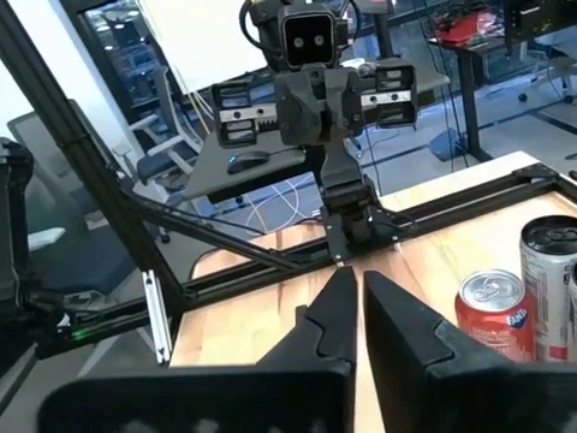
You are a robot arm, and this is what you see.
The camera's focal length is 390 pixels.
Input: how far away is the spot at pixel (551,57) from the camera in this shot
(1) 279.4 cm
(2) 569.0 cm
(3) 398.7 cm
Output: 1
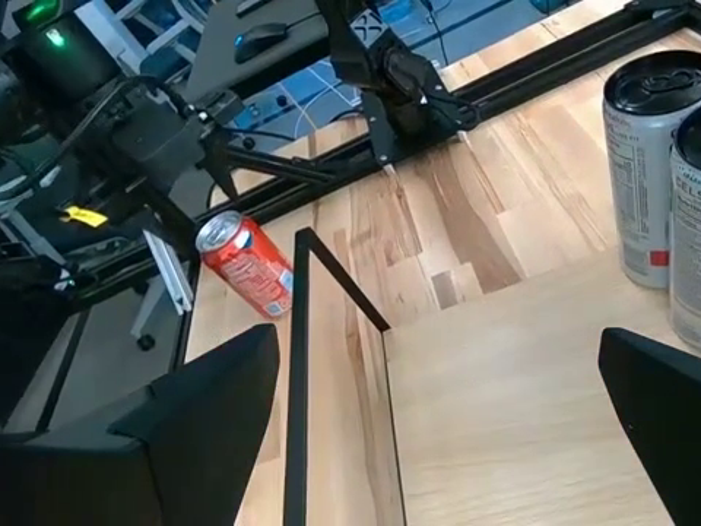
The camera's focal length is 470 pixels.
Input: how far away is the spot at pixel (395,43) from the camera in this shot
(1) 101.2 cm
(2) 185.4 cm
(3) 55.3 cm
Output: 3
